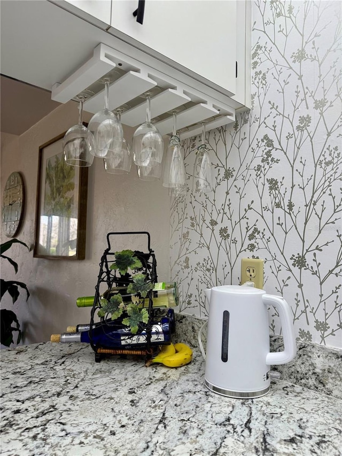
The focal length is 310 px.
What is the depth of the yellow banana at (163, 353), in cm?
92.2
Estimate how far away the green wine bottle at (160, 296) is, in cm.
95.5
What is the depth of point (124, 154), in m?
0.857
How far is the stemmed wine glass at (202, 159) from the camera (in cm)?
94.2
